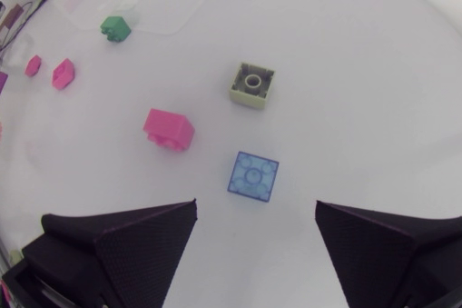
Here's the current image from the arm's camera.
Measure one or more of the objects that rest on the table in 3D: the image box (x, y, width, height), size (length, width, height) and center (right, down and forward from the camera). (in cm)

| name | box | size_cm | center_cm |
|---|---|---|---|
| pink toy brick | [143, 108, 51, 44] | [3.4, 2.3, 3.1] | [-5.0, -1.7, 16.3] |
| green toy brick | [230, 63, 45, 46] | [3.3, 3.2, 2.3] | [1.7, -5.7, 17.1] |

